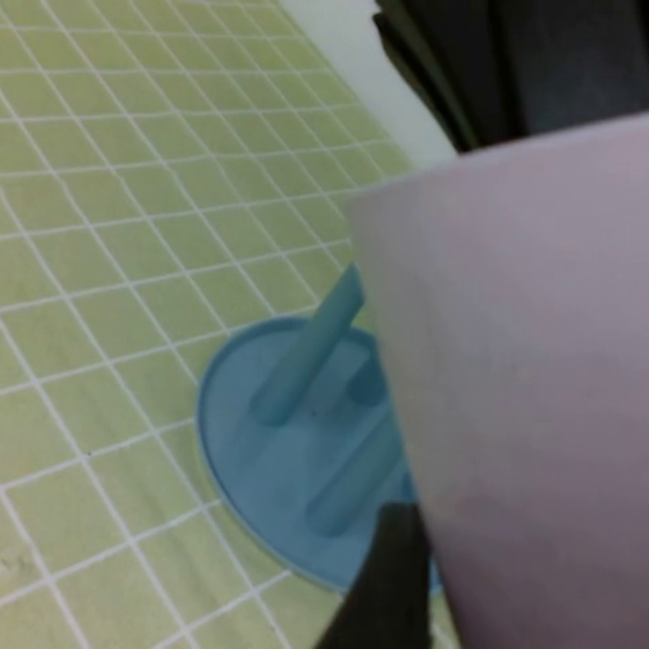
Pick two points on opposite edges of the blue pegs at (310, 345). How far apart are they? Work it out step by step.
True size ≈ 1.8 cm
Opposite edges: (299, 337), (328, 358)
Size in the image = √((328 − 299)² + (358 − 337)²) = 36 px
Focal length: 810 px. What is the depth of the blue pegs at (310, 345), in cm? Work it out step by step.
Distance = focal length × true size ÷ size in the image = 810 × 1.8 ÷ 36 = 40.5 cm
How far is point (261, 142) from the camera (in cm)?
65.1
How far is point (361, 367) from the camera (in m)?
0.501
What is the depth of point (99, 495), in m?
0.389
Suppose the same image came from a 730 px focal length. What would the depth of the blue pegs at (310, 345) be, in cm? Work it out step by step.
Distance = focal length × true size ÷ size in the image = 730 × 1.8 ÷ 36 = 36.5 cm
